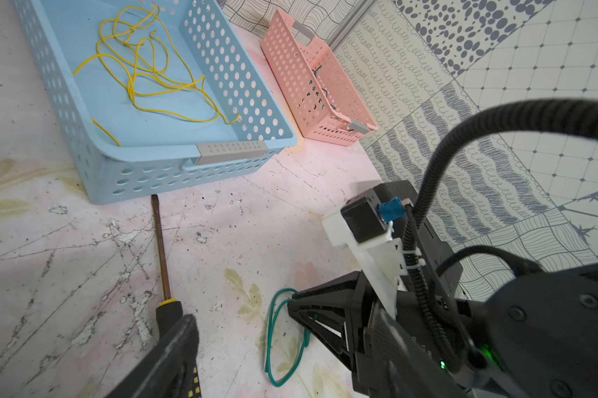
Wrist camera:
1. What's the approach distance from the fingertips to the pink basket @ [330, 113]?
38.8 cm
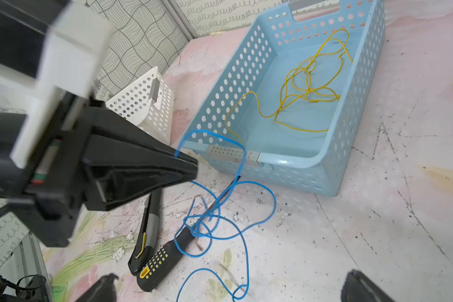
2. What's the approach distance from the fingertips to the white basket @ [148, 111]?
38.9 cm
